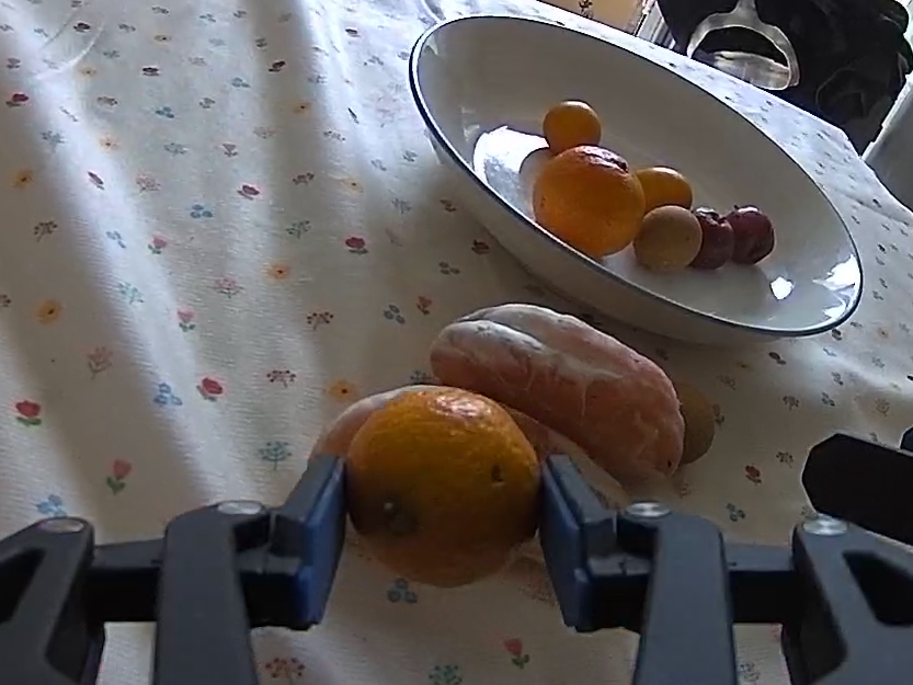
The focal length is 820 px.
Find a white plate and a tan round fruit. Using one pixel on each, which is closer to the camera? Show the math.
White plate: at (488, 76), depth ≈ 35.0 cm
Tan round fruit: at (671, 235), depth ≈ 30.4 cm
Compare the depths: 30.4 < 35.0
Answer: tan round fruit
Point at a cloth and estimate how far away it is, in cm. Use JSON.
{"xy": [7, 200], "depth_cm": 21.7}
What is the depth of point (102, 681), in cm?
13.8
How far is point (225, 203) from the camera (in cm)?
26.3
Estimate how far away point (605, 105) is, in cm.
38.3
